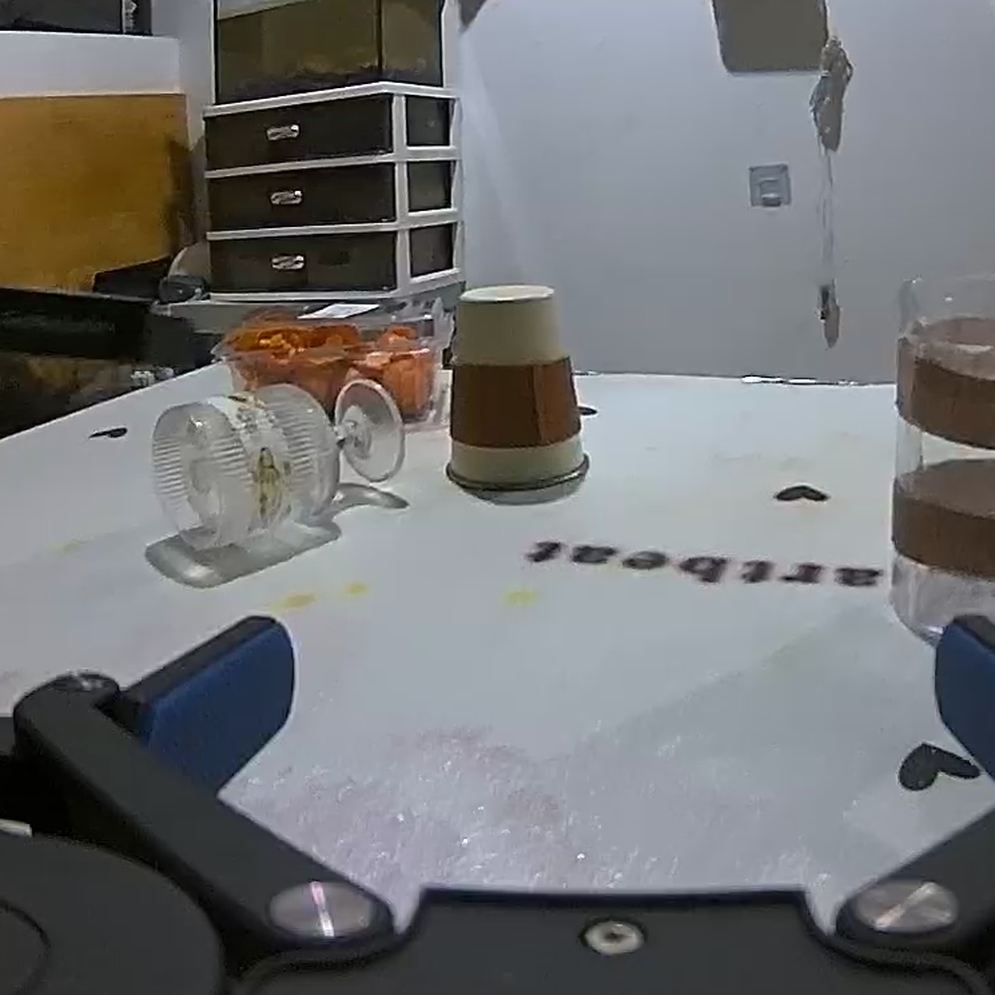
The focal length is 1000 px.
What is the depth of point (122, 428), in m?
0.702
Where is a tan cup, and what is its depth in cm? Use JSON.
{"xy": [516, 406], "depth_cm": 54.3}
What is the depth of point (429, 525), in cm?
49.6
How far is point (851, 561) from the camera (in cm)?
43.1
